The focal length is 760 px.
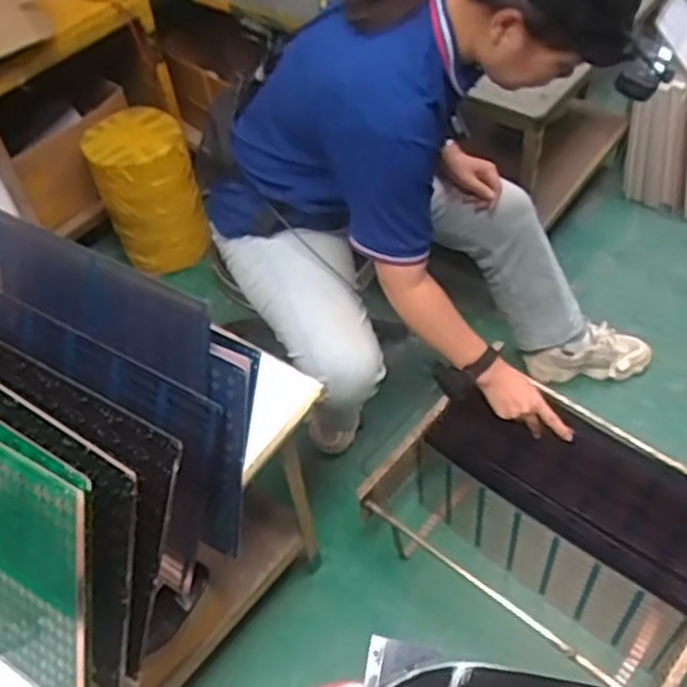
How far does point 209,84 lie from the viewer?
6.303 feet

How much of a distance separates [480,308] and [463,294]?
0.05 meters

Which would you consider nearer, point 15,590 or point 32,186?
point 15,590

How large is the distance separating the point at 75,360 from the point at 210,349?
7.79 inches

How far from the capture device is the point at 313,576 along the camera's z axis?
1.41 meters

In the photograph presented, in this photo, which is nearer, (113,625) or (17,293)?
(113,625)

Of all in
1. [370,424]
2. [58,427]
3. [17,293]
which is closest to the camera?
[58,427]

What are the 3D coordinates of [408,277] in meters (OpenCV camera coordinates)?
(0.097, -0.099, 1.134)

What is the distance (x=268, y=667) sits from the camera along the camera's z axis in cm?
133.2

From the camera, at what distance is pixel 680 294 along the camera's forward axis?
1863 mm

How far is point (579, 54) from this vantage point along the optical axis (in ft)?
3.02

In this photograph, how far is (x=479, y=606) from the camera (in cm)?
135.9

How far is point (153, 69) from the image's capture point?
1854mm

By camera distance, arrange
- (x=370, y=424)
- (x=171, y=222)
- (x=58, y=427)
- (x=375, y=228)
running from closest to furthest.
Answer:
1. (x=58, y=427)
2. (x=375, y=228)
3. (x=370, y=424)
4. (x=171, y=222)

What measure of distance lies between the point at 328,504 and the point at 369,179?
72.9cm

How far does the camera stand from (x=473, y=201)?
1.37 m

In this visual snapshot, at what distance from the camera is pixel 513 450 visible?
1.27 m

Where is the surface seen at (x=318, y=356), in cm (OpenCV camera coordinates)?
(-3.9, 2.0, 115.8)

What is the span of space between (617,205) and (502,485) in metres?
1.11

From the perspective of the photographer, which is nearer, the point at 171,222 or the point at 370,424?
the point at 370,424

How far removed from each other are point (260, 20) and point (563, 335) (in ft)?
2.97

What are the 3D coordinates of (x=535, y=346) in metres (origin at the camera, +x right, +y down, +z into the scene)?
(0.411, 0.006, 1.623)

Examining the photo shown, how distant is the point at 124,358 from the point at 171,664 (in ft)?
2.09
